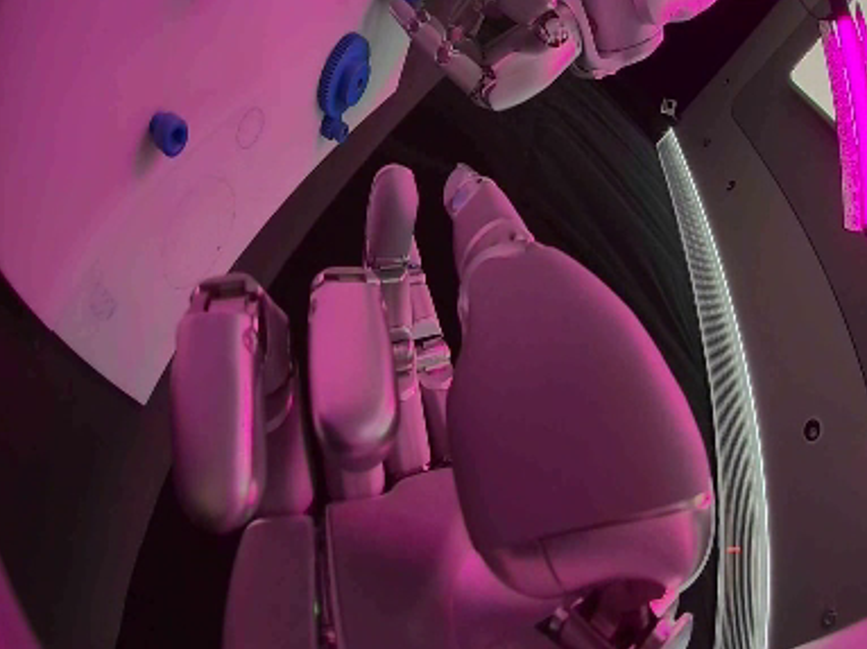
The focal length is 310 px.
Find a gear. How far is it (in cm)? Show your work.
Pixel: (345, 84)
Edge pixels: (325, 136), (358, 35)
Apparent size = sqrt((358 - 325)**2 + (136 - 35)**2) = 106 px
Physical size ~ 7.8 cm
Distance from the camera = focal length * physical size / apparent size = 310 * 7.8 / 106 = 22.8 cm
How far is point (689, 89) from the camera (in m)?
2.11
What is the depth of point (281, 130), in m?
0.19
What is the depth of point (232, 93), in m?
0.12
